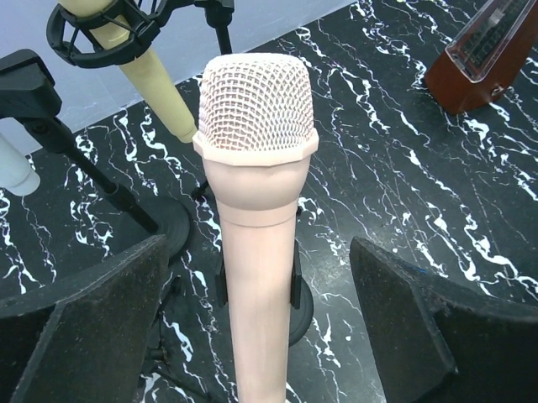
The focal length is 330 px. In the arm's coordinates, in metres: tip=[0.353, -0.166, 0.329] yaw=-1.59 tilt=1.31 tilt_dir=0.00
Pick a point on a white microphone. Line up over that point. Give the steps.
White microphone: at (256, 140)
Where the gripper would land: (258, 244)
Gap right in the picture ≈ 0.001 m
Gap up in the picture ≈ 0.022 m
Picture right, in the arm's axes = (cos(yaw), sin(yaw)) = (cos(-1.59), sin(-1.59)) = (-0.019, -1.000)
Picture up, in the arm's axes = (-sin(yaw), cos(yaw)) = (1.000, -0.019)
Move = gap right × picture right + gap up × picture up = 0.001 × (-0.019, -1.000) + 0.022 × (1.000, -0.019) = (0.022, -0.001) m
New position = tip + move = (0.353, -0.166) + (0.022, -0.001) = (0.375, -0.167) m
Length of the move = √(0.022² + (-0.001)²) = 0.022 m
Lined up before moving (within 0.02 m)? 0.022 ≥ 0.02, so no
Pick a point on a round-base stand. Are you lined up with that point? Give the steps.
Round-base stand: at (301, 316)
Where the gripper would land: (258, 244)
Gap right in the picture ≈ 0.040 m
Gap up in the picture ≈ 0.004 m
Picture right, in the arm's axes = (cos(yaw), sin(yaw)) = (cos(-1.59), sin(-1.59)) = (-0.019, -1.000)
Picture up, in the arm's axes = (-sin(yaw), cos(yaw)) = (1.000, -0.019)
Move = gap right × picture right + gap up × picture up = 0.040 × (-0.019, -1.000) + 0.004 × (1.000, -0.019) = (0.003, -0.040) m
New position = tip + move = (0.353, -0.166) + (0.003, -0.040) = (0.356, -0.206) m
Length of the move = √(0.003² + (-0.040)²) = 0.040 m
Lined up (within 0.02 m)? 0.040 ≥ 0.02, so no
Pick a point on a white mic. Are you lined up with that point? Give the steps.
White mic: at (19, 178)
Where the gripper would land: (258, 244)
Gap right in the picture ≈ -0.202 m
Gap up in the picture ≈ 0.084 m
Picture right, in the arm's axes = (cos(yaw), sin(yaw)) = (cos(-1.59), sin(-1.59)) = (-0.019, -1.000)
Picture up, in the arm's axes = (-sin(yaw), cos(yaw)) = (1.000, -0.019)
Move = gap right × picture right + gap up × picture up = -0.202 × (-0.019, -1.000) + 0.084 × (1.000, -0.019) = (0.088, 0.200) m
New position = tip + move = (0.353, -0.166) + (0.088, 0.200) = (0.441, 0.034) m
Length of the move = √(0.088² + 0.200²) = 0.219 m
Lined up (within 0.02 m)? 0.219 ≥ 0.02, so no
